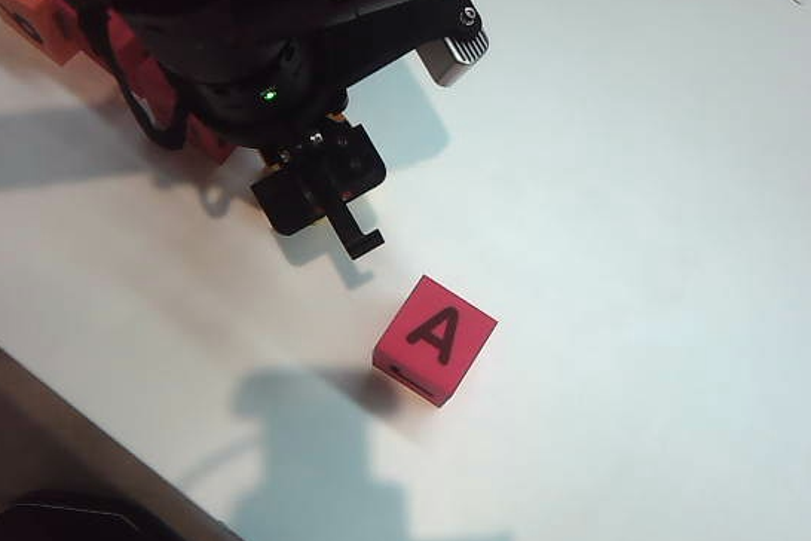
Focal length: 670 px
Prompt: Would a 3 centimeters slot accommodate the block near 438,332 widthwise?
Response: Nope

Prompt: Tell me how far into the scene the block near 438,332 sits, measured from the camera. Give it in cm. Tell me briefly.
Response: About 37.4 centimeters from the camera.

